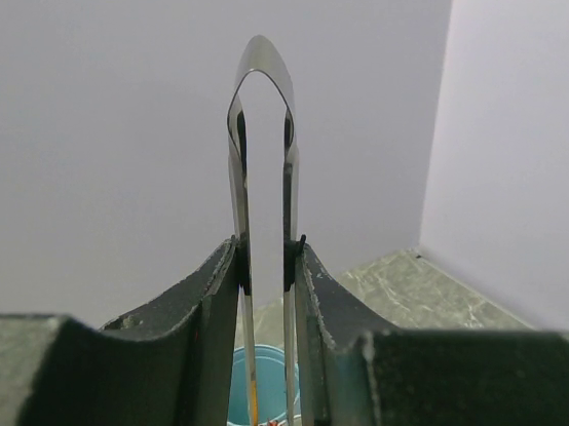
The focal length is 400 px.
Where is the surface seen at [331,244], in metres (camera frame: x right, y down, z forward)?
(0.095, 0.064, 0.816)

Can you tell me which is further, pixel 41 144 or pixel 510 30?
pixel 510 30

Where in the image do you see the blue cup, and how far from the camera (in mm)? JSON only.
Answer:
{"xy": [269, 375], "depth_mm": 483}

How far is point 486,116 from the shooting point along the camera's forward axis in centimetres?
72.6

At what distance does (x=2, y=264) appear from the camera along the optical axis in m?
0.526

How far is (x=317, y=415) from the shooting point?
67mm

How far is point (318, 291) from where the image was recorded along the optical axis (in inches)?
3.79

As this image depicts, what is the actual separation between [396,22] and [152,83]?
0.432 meters

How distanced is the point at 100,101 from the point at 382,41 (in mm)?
469

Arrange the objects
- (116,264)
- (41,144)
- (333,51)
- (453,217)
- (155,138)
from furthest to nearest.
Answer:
(453,217)
(333,51)
(116,264)
(155,138)
(41,144)

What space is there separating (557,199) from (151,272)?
2.201ft

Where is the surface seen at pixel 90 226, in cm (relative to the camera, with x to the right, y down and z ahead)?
(-27.3, 1.9, 56.5)

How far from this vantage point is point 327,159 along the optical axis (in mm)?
727

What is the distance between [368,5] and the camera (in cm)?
64.4

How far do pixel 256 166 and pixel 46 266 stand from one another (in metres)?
0.334

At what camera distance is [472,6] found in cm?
69.2

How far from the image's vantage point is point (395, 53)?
0.710 m

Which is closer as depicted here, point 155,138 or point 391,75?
point 155,138
